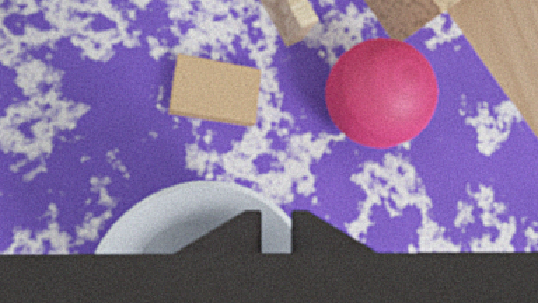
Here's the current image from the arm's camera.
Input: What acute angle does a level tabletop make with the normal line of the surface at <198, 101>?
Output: Roughly 90°.
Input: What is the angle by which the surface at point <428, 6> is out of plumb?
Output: Roughly 1°.
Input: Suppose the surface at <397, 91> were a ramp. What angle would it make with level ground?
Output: Roughly 22°.
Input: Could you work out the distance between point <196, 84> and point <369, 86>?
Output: Roughly 3.9 inches.
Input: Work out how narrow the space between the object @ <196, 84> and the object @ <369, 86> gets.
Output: Roughly 1.6 inches.
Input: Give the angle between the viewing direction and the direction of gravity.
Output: Roughly 18°.
